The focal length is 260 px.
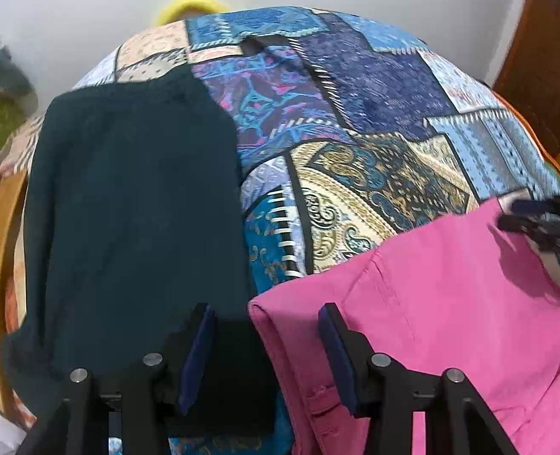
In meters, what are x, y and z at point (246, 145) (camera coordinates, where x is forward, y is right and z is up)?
(0.270, -0.035, 0.088)

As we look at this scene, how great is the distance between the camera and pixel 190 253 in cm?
13.2

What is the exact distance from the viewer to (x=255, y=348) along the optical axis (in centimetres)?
11.5

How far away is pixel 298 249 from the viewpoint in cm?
15.0

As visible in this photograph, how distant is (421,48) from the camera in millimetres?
335

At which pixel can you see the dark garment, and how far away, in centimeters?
[129, 225], 14.8 centimeters

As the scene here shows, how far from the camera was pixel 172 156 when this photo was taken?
0.549 ft

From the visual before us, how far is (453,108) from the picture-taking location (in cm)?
29.9

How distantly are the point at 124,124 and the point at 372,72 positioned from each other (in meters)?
0.351

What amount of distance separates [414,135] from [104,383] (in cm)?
37.7

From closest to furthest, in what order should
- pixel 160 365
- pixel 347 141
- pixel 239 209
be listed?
pixel 160 365 → pixel 239 209 → pixel 347 141

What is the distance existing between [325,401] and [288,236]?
9.3 centimetres

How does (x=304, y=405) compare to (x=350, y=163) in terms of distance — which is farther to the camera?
(x=350, y=163)

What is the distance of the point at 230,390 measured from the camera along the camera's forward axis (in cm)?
10.8

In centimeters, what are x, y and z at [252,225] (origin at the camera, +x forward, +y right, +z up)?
(19.2, -2.0, 0.2)

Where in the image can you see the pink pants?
(457,310)

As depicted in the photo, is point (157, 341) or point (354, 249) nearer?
point (157, 341)

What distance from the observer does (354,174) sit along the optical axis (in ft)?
0.628

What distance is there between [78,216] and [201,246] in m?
0.118
